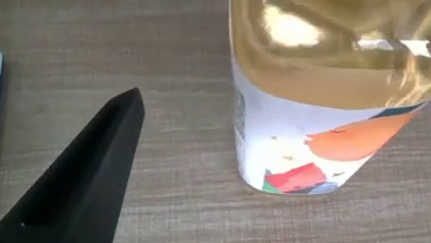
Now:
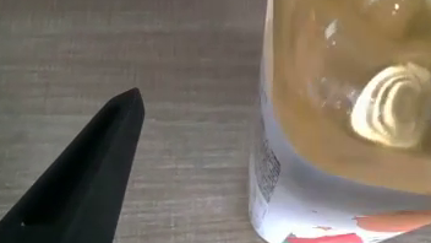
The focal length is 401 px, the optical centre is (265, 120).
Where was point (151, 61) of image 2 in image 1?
[151, 42]
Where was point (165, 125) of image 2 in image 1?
[166, 95]
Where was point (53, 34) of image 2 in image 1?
[66, 21]
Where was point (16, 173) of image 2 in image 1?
[42, 138]
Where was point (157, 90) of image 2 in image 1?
[157, 65]
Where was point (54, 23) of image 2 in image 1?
[67, 12]
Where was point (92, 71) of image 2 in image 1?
[101, 52]
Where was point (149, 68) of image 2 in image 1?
[150, 47]
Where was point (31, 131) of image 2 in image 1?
[52, 103]
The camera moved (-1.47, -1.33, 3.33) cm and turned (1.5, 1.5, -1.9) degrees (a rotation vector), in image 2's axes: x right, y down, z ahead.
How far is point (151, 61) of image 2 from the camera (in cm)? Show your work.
In image 1: (151, 42)
Lens distortion: small
Without the rotation = (151, 42) rotated by (-1.5, -1.5, 1.9) degrees = (143, 48)
Shift in y = 48 − 61 = -13 px
Pixels from centre = 48 − 120 = -72 px
Depth = (focal length × move down − pixels from centre × move ahead) ÷ shift = (401 × (-1.33) − (-72) × 3.33) ÷ (-13) = (-533.33 − (-239.76)) ÷ (-13) = -293.57 ÷ (-13) = 22.6 cm
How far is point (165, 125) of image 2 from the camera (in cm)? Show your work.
In image 1: (166, 95)
Lens distortion: small
Without the rotation = (166, 95) rotated by (-1.5, -1.5, 1.9) degrees = (156, 102)
Shift in y = 102 − 125 = -23 px
Pixels from centre = 102 − 120 = -18 px
Depth = (focal length × move down − pixels from centre × move ahead) ÷ shift = (401 × (-1.33) − (-18) × 3.33) ÷ (-23) = (-533.33 − (-59.94)) ÷ (-23) = -473.39 ÷ (-23) = 20.6 cm
